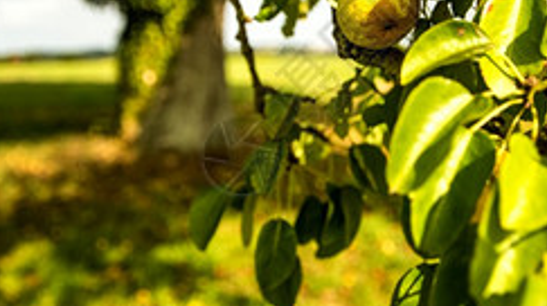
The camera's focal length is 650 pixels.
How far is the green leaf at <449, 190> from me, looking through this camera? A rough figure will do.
11 inches.
